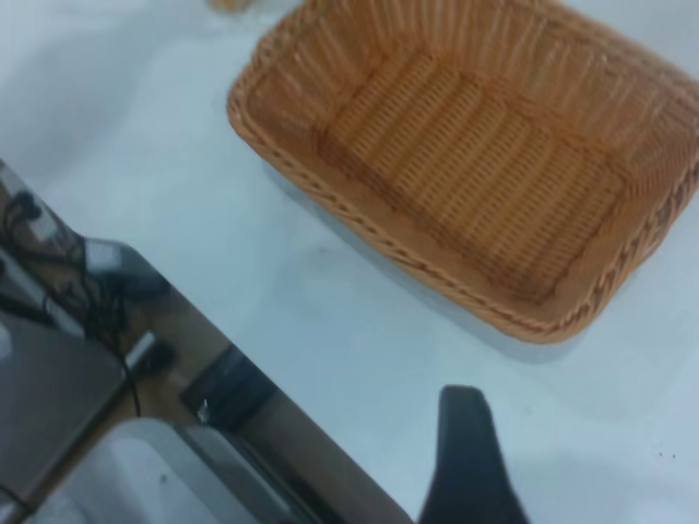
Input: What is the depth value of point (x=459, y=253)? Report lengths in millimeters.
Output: 496 mm
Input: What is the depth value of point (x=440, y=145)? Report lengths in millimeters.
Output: 518 mm
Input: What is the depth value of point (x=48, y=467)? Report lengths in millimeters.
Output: 1301 mm
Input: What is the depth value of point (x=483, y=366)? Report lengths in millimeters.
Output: 484 mm
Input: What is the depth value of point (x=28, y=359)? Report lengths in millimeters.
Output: 1253 mm
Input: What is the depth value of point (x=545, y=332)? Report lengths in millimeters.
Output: 388 mm
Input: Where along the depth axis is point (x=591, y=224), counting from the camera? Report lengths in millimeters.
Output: 482 mm
